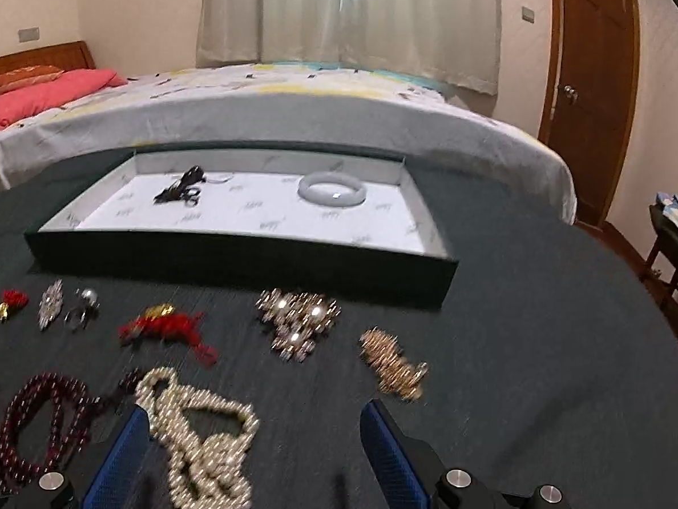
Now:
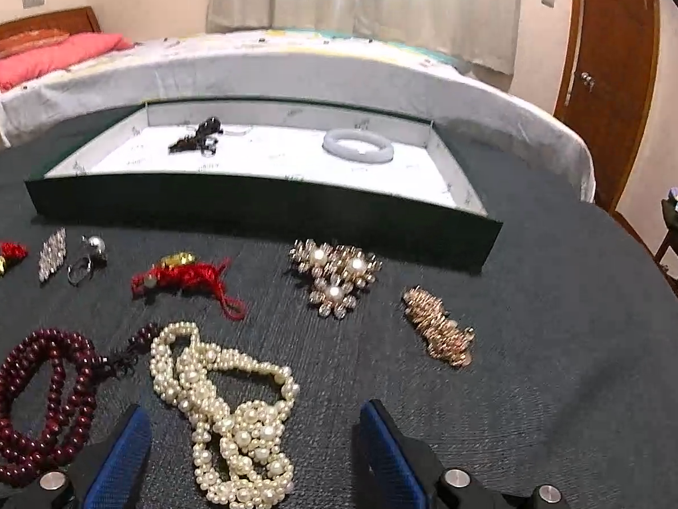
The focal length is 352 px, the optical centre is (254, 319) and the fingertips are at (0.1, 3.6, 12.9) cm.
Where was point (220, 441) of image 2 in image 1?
[191, 468]
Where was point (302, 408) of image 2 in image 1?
[262, 440]
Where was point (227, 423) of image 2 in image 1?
[197, 452]
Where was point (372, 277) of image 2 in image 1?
[331, 322]
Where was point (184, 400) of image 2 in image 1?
[162, 433]
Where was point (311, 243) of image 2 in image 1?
[276, 292]
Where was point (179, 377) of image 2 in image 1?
[159, 414]
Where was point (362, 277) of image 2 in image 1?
[321, 323]
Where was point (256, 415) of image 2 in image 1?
[221, 445]
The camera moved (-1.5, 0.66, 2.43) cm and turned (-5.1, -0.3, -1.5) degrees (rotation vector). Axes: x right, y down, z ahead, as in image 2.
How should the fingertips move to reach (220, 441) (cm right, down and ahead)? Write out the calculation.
Same point in image 1: (191, 468)
Lens distortion: too large to triangulate
Depth ≈ 11.3 cm
Right of the camera ≈ -1.2 cm
Down from the camera ≈ 4.1 cm
From the fingertips = (right, down, depth) - fingertips = (-1.2, 4.1, 11.3) - (0.1, 3.6, 12.9) = (-1.3, 0.5, -1.6) cm
Would closing now pinch that exact spot? yes
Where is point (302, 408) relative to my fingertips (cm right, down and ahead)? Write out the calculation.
Same point in image 1: (262, 440)
Lens distortion: small
Without the rotation = (262, 440) rotated by (5.1, 0.3, 1.5) degrees = (261, 406)
Shift in x = 261 - 302 = -41 px
Pixels from centre = 261 - 254 = 7 px
Depth = (focal length · move right - pixels from centre · move ahead) / shift = (352 · (-1.5) - 7 · 2.43) / (-41) = (-528 - 17.01) / (-41) = -545.01 / (-41) = 13.3 cm
Right of the camera = (x - centre x) · depth / focal length = (302 - 254) · 13.3 / 352 = 1.8 cm
Down from the camera = (y - centre y) · depth / focal length = (408 - 319) · 13.3 / 352 = 3.4 cm
From the fingertips = (right, down, depth) - fingertips = (1.8, 3.4, 13.3) - (0.1, 3.6, 12.9) = (1.7, -0.2, 0.4) cm
Would closing now pinch that exact spot? yes
